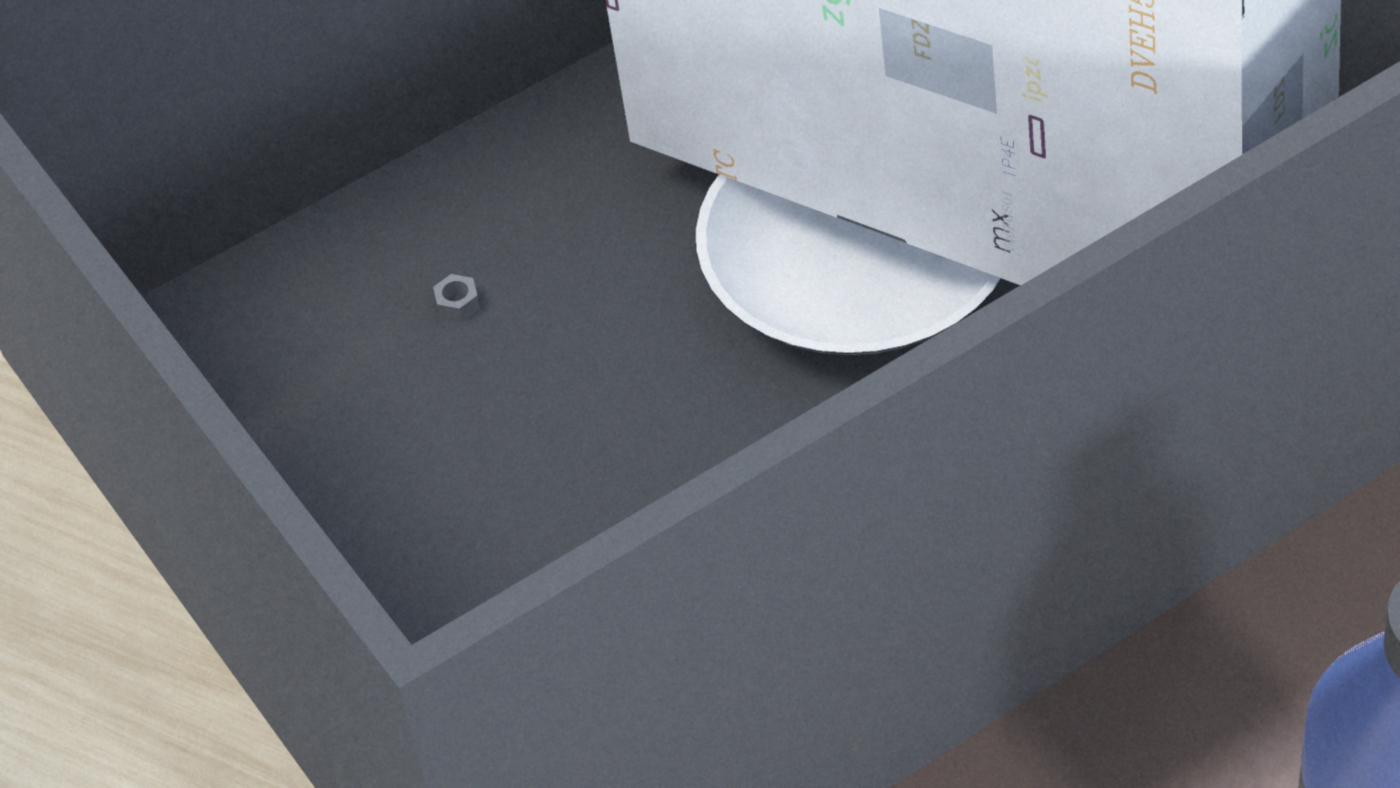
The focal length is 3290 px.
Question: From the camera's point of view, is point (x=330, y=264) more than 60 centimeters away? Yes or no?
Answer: Yes

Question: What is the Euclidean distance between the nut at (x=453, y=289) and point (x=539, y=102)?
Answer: Approx. 8.6 centimeters

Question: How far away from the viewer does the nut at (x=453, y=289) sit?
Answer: Approx. 104.0 centimeters

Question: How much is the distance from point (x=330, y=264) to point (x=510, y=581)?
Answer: Approx. 14.3 centimeters

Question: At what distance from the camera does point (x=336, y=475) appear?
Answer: Approx. 100.1 centimeters

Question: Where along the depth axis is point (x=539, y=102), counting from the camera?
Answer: Approx. 109.2 centimeters

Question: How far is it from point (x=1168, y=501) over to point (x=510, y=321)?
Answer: Approx. 23.4 centimeters

